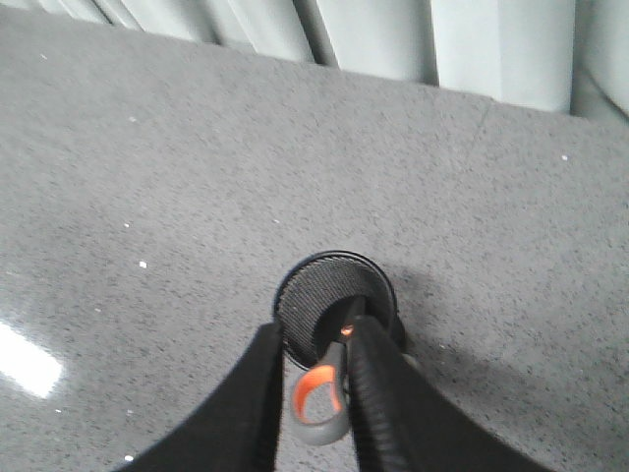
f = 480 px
### What's nearer the camera in this picture, the point at (285, 131) or the point at (427, 420)?
point at (427, 420)

### Less than 20 centimeters between the lens and the point at (270, 236)? Yes or no?
No.

### Along the viewing direction, how far away is the point at (131, 333)? Measure in centimetres. Roughly is fine.
47

### Which is the closer of the two, the point at (176, 325) or the point at (84, 136)?
point at (176, 325)

### Camera distance of the point at (233, 171)? Measure in centimetres. Roughly is fine.
53

### how far is it the point at (176, 325) to the point at (84, 136)
Measure in centimetres. Roughly is fine.
31

